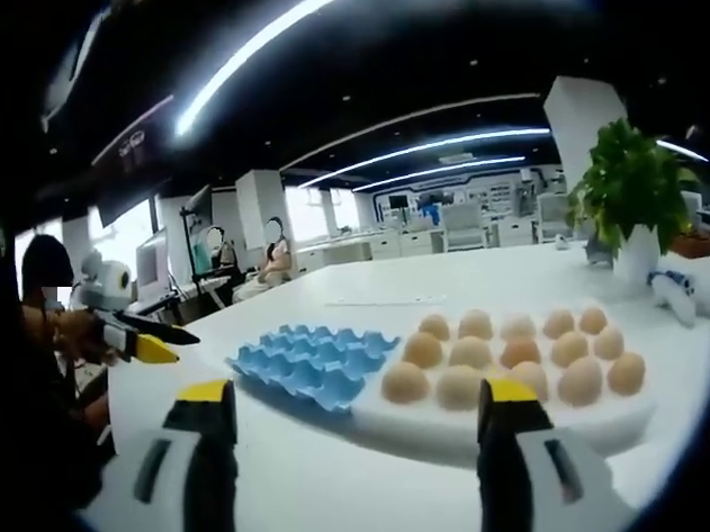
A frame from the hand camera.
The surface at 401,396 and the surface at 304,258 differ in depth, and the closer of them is the surface at 401,396.
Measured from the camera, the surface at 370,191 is 5.99 m away.
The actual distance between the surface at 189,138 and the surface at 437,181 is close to 5.62 m.
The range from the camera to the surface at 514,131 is 3.42 m.
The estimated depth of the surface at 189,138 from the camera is 2.36 m.
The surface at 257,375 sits 0.25 m from the camera.
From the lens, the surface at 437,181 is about 5.72 m away.
